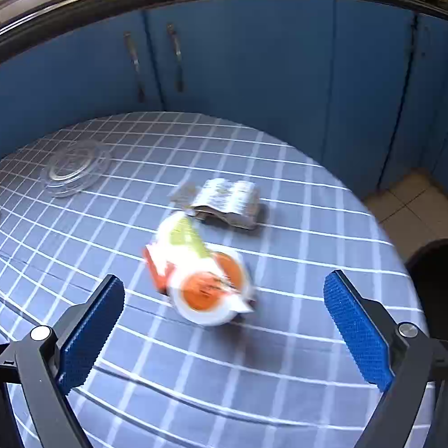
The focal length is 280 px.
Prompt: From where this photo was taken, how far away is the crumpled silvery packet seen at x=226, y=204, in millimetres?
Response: 199 millimetres

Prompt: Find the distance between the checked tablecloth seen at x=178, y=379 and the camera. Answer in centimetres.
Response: 13.0 centimetres

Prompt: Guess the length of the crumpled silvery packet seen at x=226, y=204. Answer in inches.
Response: 2.8 inches

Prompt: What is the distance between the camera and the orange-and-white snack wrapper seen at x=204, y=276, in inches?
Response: 5.3 inches

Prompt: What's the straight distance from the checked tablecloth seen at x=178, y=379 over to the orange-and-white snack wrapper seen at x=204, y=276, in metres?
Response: 0.064 metres

